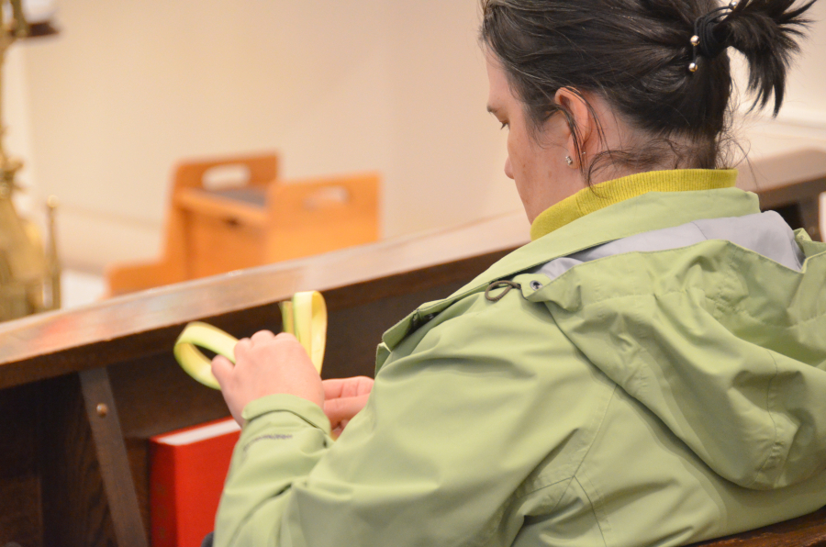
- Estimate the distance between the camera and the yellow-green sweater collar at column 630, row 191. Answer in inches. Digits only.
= 39.2
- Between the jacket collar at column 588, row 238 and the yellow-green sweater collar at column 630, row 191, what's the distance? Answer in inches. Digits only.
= 2.9
